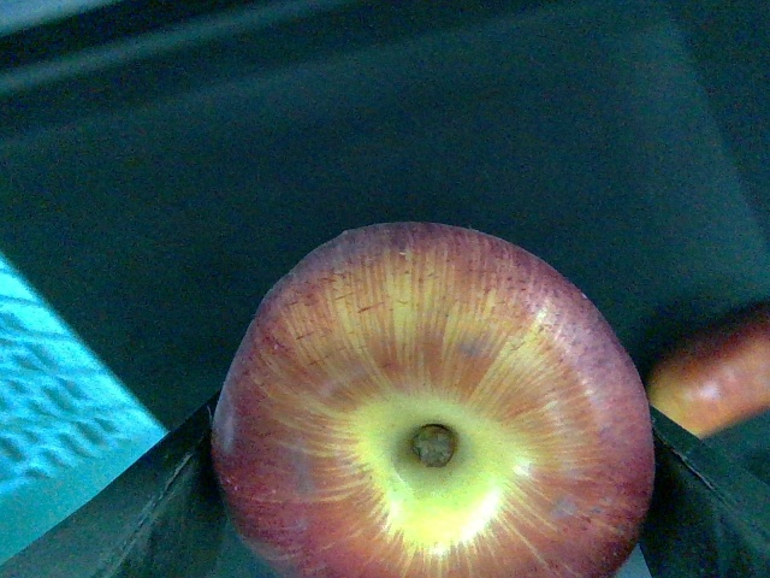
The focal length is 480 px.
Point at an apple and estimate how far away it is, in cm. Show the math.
Location: (431, 414)
Endpoints: (219, 400), (646, 400)
Apparent span = 646 - 219 = 427 px
Real span ~ 6.4 cm
Depth = focal length * real span / apparent span = 480 * 6.4 / 427 = 7.2 cm
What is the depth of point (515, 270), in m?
0.067
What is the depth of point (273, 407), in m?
0.067
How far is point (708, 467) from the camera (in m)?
0.071
